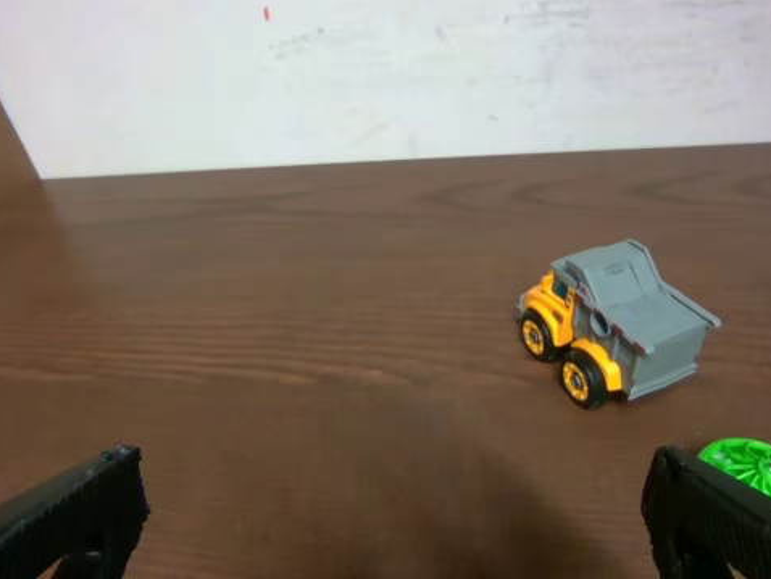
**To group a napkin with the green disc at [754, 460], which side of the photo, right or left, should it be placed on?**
right

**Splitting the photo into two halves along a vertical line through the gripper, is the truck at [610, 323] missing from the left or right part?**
left

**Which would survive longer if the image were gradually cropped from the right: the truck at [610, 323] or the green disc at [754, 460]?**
the truck

